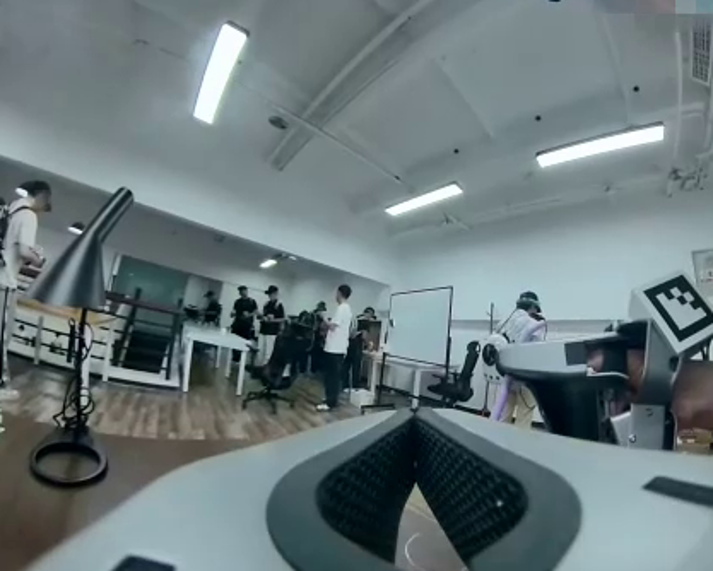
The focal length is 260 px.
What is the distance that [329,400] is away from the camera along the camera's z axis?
334.3cm

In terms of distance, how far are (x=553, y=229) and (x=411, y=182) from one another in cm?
222.2

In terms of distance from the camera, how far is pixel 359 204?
181.67 inches

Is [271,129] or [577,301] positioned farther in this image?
[271,129]

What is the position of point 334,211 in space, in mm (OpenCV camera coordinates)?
(-420, -1335, 4599)

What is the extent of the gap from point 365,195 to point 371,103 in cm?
206.5

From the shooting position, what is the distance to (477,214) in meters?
3.590

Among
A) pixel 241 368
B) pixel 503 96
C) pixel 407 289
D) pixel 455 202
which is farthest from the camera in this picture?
pixel 407 289

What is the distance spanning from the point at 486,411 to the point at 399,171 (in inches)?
147.59

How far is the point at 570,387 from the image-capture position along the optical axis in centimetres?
15.4

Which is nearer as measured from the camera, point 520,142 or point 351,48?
point 351,48

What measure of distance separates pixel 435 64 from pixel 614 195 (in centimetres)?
262.4

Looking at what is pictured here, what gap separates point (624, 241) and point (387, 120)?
3414mm

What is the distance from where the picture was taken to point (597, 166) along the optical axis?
2.147 metres

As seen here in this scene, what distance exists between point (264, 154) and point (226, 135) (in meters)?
0.643

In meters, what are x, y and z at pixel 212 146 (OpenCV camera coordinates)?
(-2.181, -2.015, 3.430)

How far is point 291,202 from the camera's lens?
415.6 centimetres

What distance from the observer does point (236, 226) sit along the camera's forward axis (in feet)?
12.152

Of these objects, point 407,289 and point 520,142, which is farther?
point 407,289

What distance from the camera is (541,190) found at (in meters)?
2.800

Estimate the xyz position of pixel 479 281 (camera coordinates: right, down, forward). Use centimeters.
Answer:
(193.3, -6.8, 376.1)

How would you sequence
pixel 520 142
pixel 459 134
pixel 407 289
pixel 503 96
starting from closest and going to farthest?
pixel 503 96
pixel 520 142
pixel 459 134
pixel 407 289

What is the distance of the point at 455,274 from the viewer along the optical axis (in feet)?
13.531
